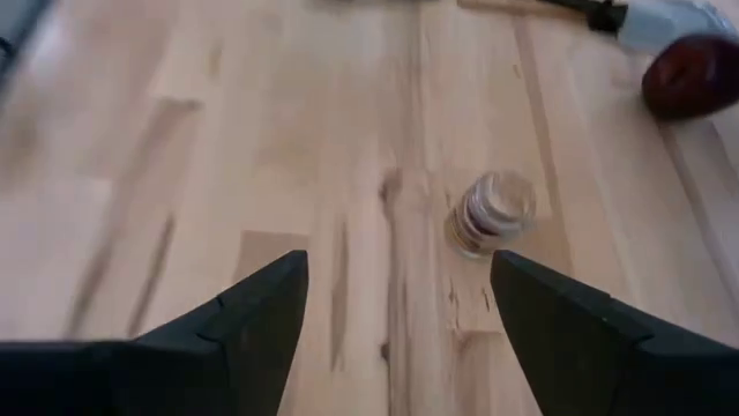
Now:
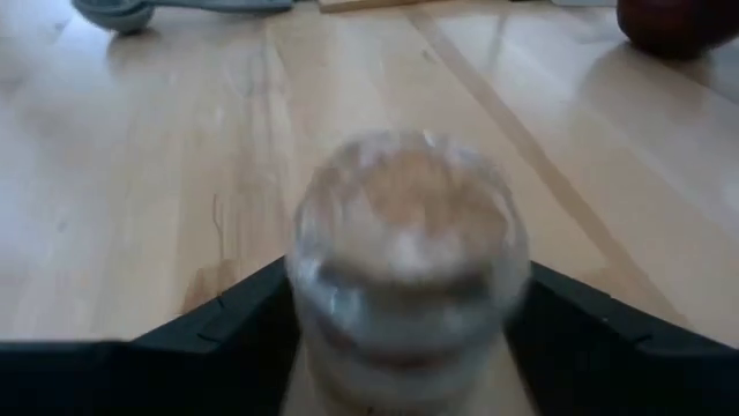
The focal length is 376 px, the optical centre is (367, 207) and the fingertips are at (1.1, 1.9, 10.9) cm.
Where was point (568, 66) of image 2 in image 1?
[595, 101]
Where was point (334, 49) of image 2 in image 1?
[461, 43]
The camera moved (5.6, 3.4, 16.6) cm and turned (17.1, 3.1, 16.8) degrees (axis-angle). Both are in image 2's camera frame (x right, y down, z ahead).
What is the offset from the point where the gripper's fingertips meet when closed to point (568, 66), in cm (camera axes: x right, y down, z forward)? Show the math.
In image 1: (595, 101)
Lens distortion: small
With the camera's turn undone = (595, 101) rotated by (-17.1, -3.1, -16.8) degrees = (535, 163)
Shift in y = 163 - 66 = 97 px
Pixels from centre = 163 - 207 = -44 px
Depth = (focal length · move down - pixels from centre · move ahead) / shift = (376 · 3.4 - (-44) · 16.6) / 97 = (1278.4 - (-730.4)) / 97 = 2008.8 / 97 = 20.7 cm
Right of the camera ≈ 11.2 cm
Down from the camera ≈ -7.9 cm
Offset = (right, down, depth) - fingertips = (11.2, -7.9, 20.7) - (1.1, 1.9, 10.9) = (10.1, -9.8, 9.8) cm
Between the fingers? no
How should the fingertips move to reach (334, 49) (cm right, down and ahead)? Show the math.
In image 1: (461, 43)
Lens distortion: small
With the camera's turn undone = (461, 43) rotated by (-17.1, -3.1, -16.8) degrees = (402, 149)
Shift in y = 149 - 49 = 100 px
Pixels from centre = 149 - 207 = -58 px
Depth = (focal length · move down - pixels from centre · move ahead) / shift = (376 · 3.4 - (-58) · 16.6) / 100 = (1278.4 - (-962.8)) / 100 = 2241.2 / 100 = 22.4 cm
Right of the camera = (x - centre x) · depth / focal length = (334 - 367) · 22.4 / 376 = -2.0 cm
Down from the camera = (y - centre y) · depth / focal length = (49 - 207) · 22.4 / 376 = -9.4 cm
Offset = (right, down, depth) - fingertips = (-2.0, -9.4, 22.4) - (1.1, 1.9, 10.9) = (-3.1, -11.3, 11.5) cm
Between the fingers? no
